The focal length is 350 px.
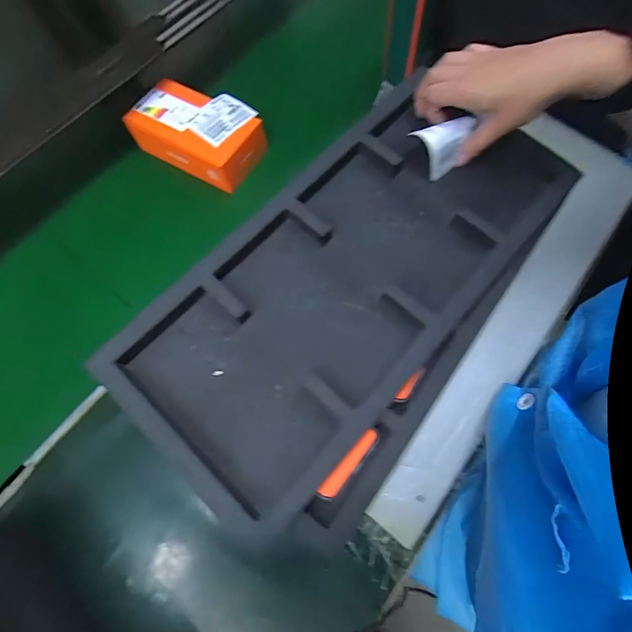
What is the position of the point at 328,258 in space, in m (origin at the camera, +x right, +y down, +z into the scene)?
(0.013, -0.059, 0.363)

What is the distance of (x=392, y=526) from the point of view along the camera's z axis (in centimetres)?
38.7

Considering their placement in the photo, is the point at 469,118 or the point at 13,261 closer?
the point at 469,118

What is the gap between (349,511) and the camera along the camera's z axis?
310mm

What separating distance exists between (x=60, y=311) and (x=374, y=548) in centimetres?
62.8

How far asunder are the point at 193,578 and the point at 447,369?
33.7 centimetres

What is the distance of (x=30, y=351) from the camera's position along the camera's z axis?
617 mm

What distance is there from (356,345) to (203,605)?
0.304 m

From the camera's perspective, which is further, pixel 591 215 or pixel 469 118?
pixel 591 215

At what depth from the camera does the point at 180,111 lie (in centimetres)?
52.6

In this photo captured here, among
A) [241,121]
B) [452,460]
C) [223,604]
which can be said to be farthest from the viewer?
[241,121]

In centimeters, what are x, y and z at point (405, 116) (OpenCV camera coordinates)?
(10.4, -23.3, 41.1)

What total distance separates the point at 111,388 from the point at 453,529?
0.456 m

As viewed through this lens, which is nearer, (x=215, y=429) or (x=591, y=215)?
(x=215, y=429)

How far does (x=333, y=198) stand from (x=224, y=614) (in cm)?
43.5

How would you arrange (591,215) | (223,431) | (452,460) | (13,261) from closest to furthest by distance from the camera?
(223,431) → (452,460) → (13,261) → (591,215)

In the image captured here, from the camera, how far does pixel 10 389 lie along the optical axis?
0.601 metres

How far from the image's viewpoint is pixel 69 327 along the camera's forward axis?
0.640 metres

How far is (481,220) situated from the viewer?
369 mm

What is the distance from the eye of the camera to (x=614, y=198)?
681 mm

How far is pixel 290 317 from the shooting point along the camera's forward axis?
34.4 cm

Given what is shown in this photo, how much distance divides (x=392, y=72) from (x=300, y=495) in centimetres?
68.1

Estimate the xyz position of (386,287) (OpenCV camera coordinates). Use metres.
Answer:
(0.069, -0.028, 0.348)
